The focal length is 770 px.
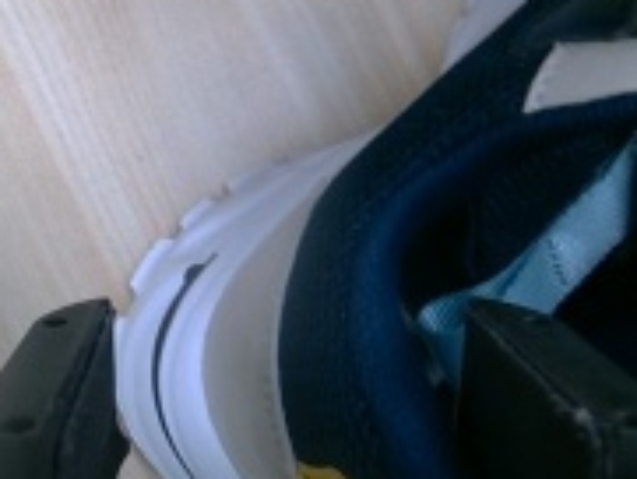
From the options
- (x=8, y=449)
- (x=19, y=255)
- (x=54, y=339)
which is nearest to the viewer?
(x=8, y=449)

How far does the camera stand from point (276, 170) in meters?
0.18

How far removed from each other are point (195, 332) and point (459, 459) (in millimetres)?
68

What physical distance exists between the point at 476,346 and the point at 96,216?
0.364 feet

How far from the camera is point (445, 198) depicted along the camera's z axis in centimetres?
9.4

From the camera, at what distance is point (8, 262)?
0.563 feet

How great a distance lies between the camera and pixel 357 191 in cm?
9.5

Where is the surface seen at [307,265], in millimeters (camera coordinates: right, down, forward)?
(-2, 3, 94)

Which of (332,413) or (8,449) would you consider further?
(332,413)

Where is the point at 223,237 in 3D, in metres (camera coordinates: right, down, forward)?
(-0.020, 0.000, 0.156)

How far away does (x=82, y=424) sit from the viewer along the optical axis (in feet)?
0.26

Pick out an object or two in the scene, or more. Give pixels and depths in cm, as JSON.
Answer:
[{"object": "sneaker", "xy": [462, 262], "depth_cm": 10.2}]

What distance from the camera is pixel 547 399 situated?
3.09 inches

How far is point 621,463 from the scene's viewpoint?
0.07 metres

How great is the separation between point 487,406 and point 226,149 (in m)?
0.11

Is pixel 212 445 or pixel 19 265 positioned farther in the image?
pixel 19 265

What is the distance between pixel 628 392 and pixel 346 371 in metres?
0.03

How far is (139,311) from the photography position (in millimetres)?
164
